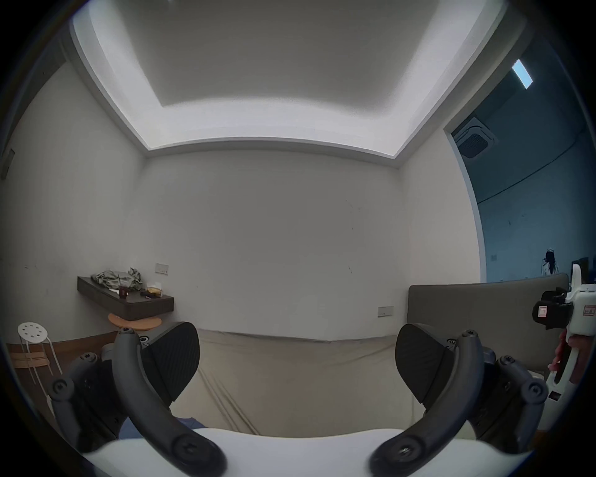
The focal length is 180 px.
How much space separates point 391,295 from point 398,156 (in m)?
1.473

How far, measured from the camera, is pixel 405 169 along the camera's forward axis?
167.7 cm

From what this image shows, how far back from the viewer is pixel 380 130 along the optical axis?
1704 millimetres

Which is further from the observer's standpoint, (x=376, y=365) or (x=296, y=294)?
(x=296, y=294)

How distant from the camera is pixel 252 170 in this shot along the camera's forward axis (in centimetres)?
166.3

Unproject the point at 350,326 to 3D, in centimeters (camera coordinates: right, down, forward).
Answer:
(46.6, 78.0, 140.2)

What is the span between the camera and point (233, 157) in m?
1.686

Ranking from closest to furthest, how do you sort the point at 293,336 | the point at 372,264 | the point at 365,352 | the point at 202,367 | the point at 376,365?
the point at 202,367 → the point at 376,365 → the point at 365,352 → the point at 293,336 → the point at 372,264

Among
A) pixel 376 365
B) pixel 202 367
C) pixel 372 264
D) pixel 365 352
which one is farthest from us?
pixel 372 264

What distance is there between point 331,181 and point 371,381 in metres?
1.673

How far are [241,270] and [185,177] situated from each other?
1.209 m

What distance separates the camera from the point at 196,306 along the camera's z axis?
1.339 meters

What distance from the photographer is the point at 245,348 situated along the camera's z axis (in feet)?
3.467

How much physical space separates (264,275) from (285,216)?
0.557m

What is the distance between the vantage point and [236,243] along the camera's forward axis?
1493 millimetres

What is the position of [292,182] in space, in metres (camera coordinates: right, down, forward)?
(-0.057, -0.547, 1.659)

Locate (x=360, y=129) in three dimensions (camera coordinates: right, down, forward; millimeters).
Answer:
(742, -1301, 1758)

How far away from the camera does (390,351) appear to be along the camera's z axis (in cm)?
102.3

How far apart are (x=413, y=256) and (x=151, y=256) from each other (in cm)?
263.9

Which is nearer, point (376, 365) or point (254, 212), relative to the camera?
point (376, 365)

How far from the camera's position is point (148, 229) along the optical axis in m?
1.436

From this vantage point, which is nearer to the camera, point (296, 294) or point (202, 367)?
point (202, 367)

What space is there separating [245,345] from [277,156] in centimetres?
176.4
